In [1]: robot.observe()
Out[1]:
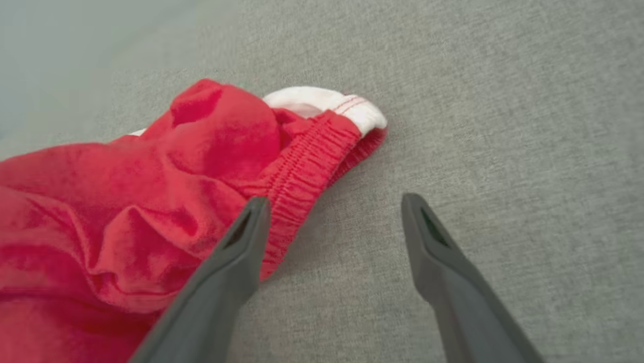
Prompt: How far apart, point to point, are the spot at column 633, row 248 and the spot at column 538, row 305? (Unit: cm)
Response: ~3.7 cm

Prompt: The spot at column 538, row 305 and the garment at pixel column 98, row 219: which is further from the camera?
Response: the garment at pixel column 98, row 219

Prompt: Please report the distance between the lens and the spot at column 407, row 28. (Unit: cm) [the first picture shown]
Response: ~17.5 cm

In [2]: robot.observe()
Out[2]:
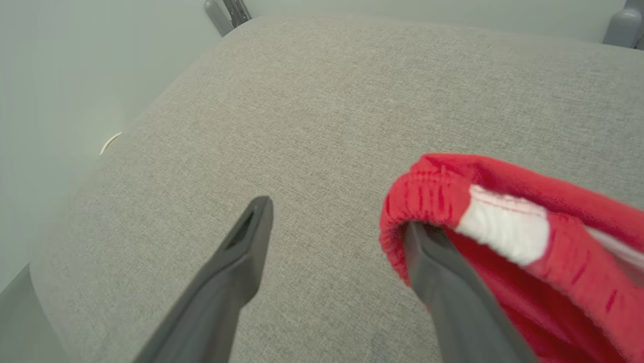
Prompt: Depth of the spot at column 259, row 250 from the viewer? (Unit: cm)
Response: ~9.3 cm

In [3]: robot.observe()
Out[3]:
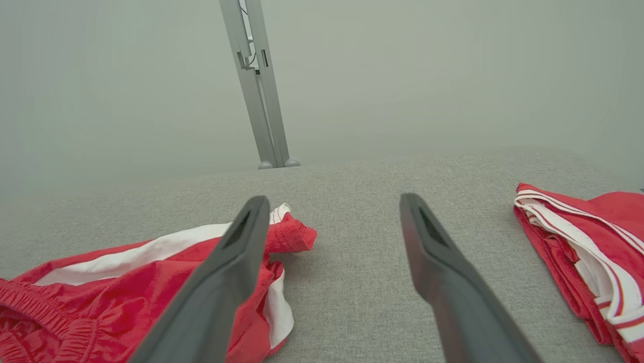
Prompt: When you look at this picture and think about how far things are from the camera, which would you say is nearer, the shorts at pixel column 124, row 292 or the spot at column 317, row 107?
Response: the shorts at pixel column 124, row 292

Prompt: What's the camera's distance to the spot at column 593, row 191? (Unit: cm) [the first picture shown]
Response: ~11.9 cm

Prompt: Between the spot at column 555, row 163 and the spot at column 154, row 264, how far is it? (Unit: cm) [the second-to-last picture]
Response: ~33.3 cm

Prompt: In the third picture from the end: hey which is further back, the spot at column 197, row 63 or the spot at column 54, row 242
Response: the spot at column 197, row 63

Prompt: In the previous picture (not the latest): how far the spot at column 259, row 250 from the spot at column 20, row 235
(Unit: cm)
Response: ~96.2 cm

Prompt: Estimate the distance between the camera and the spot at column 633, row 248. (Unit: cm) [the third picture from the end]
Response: ~10.9 cm

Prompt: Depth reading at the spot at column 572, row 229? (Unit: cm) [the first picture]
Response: ~11.9 cm

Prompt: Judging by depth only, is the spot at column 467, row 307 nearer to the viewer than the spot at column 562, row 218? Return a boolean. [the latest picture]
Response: true

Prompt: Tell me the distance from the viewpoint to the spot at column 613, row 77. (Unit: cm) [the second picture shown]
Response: ~25.1 cm

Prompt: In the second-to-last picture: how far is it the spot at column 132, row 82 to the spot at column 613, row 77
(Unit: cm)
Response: ~94.7 cm

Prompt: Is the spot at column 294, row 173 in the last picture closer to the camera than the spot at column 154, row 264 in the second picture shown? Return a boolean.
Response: false

